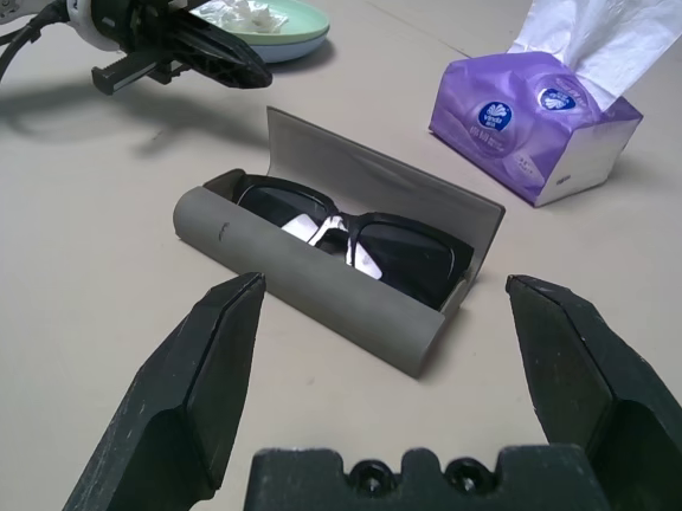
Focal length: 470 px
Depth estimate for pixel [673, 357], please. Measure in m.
0.244 m
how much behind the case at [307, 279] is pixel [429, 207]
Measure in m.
0.036 m
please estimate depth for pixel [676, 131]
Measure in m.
0.487 m
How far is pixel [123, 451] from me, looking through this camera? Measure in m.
0.069 m
